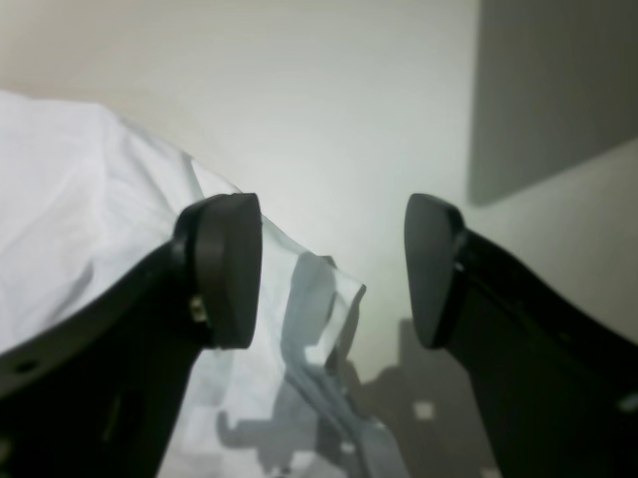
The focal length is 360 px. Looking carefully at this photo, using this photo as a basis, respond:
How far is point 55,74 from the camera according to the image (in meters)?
0.218

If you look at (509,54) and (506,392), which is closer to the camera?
(506,392)

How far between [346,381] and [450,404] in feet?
0.179

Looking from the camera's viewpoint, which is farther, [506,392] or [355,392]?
[355,392]

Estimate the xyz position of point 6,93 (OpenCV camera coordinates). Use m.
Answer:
(-0.175, -0.082, 0.219)

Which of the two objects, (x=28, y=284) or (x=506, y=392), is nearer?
(x=506, y=392)

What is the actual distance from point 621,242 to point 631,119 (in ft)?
0.227

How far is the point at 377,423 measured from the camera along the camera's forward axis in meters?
0.174

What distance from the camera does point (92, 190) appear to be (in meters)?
0.208

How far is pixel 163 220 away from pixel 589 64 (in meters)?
0.250

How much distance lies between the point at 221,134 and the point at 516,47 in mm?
172

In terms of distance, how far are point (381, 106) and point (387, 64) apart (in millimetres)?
25

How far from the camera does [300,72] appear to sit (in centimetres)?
20.6

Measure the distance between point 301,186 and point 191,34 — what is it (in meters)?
0.109

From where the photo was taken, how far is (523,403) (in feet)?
0.203

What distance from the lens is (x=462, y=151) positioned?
0.632 feet

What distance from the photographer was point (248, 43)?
21.0 cm

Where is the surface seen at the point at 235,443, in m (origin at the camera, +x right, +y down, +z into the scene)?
(-0.041, 0.101, 0.184)

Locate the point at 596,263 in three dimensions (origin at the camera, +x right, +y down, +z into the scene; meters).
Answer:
(0.147, 0.013, 0.180)

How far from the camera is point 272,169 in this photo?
0.201 m

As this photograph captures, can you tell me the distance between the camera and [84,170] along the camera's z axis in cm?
21.0
